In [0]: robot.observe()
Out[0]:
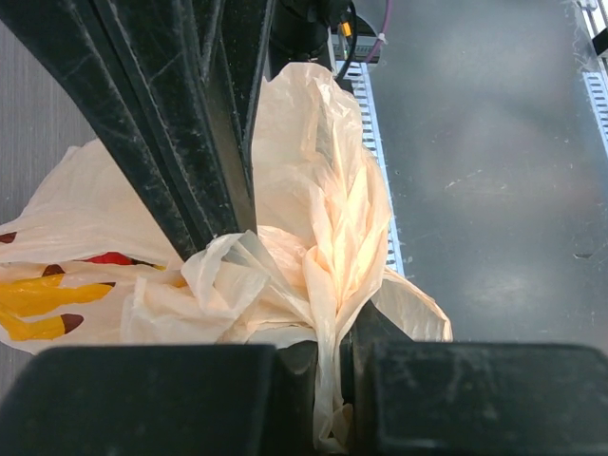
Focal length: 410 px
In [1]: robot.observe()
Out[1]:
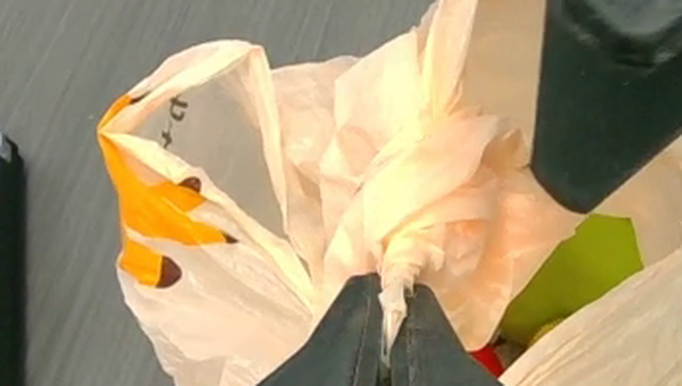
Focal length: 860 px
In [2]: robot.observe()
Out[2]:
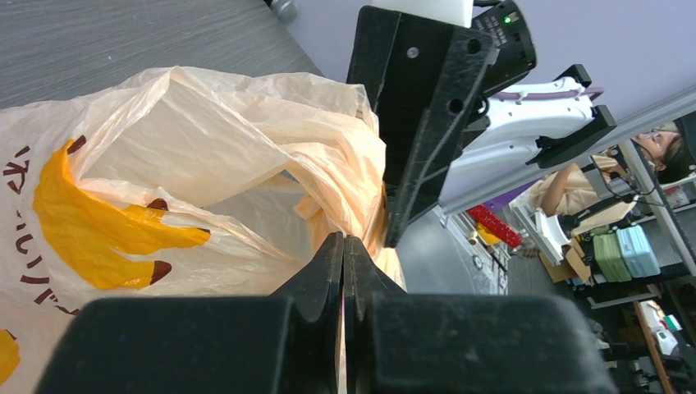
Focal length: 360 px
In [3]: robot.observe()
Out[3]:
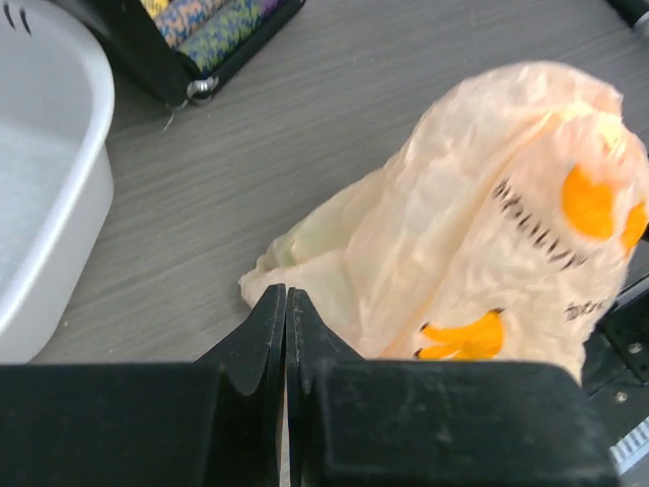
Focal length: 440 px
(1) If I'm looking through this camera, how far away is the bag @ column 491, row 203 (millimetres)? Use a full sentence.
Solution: The z-distance from the camera to the bag @ column 491, row 203 is 238 mm.
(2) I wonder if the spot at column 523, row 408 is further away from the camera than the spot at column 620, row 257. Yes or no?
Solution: no
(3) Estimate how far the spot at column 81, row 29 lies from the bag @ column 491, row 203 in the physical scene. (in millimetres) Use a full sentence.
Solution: The real-world distance between the bag @ column 491, row 203 and the spot at column 81, row 29 is approximately 286 mm.
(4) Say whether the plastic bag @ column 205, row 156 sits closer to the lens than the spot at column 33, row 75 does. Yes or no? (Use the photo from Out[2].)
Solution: yes
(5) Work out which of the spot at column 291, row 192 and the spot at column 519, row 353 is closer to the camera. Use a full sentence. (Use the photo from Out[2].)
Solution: In the depth comparison of the spot at column 291, row 192 and the spot at column 519, row 353, the closer one is the spot at column 519, row 353.
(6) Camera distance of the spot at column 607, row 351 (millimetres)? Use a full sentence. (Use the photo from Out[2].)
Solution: The spot at column 607, row 351 appears at a camera distance of 2754 mm.
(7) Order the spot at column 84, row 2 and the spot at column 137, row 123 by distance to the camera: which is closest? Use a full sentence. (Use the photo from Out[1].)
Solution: Between the spot at column 137, row 123 and the spot at column 84, row 2, the nearer to the camera turns out to be the spot at column 137, row 123.
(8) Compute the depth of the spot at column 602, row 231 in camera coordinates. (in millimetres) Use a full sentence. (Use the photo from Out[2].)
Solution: The scene depth at the spot at column 602, row 231 is 4242 mm.
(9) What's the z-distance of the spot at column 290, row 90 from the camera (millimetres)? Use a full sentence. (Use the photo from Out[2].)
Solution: The camera is separated from the spot at column 290, row 90 by 182 mm.
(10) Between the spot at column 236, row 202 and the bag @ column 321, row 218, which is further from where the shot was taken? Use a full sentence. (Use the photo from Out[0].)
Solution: In terms of distance to the camera, between the bag @ column 321, row 218 and the spot at column 236, row 202 the larger belongs to the bag @ column 321, row 218.
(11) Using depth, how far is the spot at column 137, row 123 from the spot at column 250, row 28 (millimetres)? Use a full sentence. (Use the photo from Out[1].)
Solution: The distance from the spot at column 137, row 123 to the spot at column 250, row 28 is 388 mm.
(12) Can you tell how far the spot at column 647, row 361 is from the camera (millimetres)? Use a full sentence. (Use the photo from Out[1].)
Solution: From where the picture was taken, the spot at column 647, row 361 is about 192 mm away.
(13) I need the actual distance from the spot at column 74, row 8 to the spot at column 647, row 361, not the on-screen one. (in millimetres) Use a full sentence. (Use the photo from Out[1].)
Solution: Measured in 3D, the distance from the spot at column 74, row 8 to the spot at column 647, row 361 is 564 mm.
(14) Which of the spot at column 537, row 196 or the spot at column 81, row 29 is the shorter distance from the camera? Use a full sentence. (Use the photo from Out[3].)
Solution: Of the spot at column 537, row 196 and the spot at column 81, row 29, nearest the camera position is the spot at column 537, row 196.
